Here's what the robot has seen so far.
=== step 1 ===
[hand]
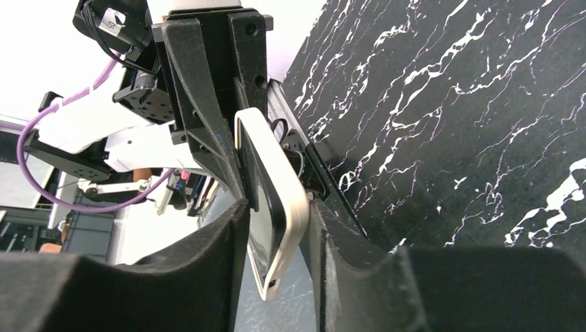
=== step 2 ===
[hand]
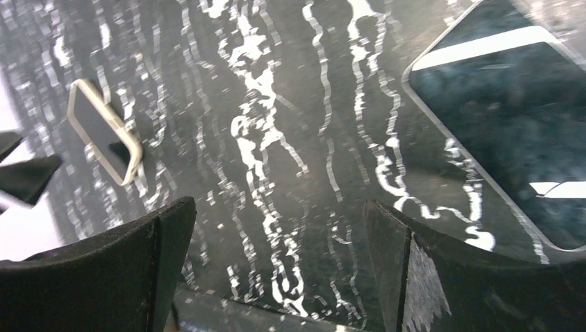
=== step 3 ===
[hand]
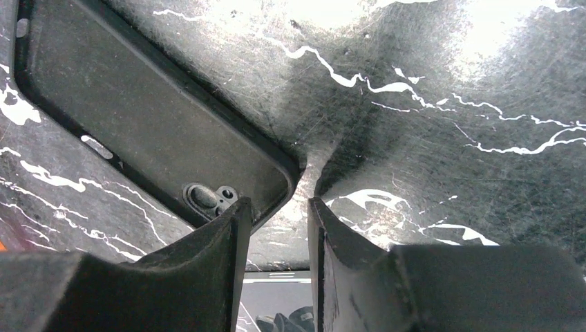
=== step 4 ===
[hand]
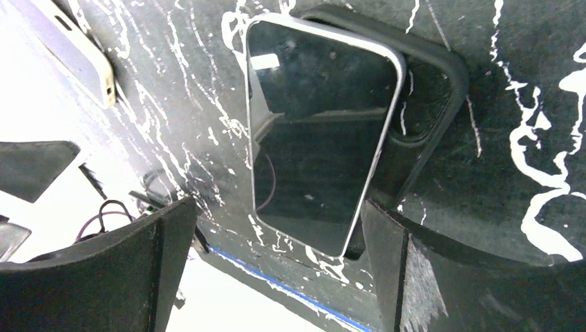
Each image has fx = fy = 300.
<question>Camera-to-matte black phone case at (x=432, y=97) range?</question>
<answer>12.0 centimetres</answer>
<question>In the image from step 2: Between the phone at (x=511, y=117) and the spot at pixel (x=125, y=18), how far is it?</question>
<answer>39.0 centimetres</answer>
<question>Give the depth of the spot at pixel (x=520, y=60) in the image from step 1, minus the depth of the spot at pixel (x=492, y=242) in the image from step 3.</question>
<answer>14.3 centimetres</answer>
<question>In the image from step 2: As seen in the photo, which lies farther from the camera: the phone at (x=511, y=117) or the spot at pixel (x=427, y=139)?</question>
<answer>The spot at pixel (x=427, y=139)</answer>
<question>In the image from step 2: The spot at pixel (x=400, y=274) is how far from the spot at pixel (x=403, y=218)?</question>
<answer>2.2 centimetres</answer>
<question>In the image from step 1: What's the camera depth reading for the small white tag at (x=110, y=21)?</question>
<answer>23.0 centimetres</answer>
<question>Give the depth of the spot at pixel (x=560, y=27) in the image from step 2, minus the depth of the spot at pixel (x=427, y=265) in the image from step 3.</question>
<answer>12.6 centimetres</answer>
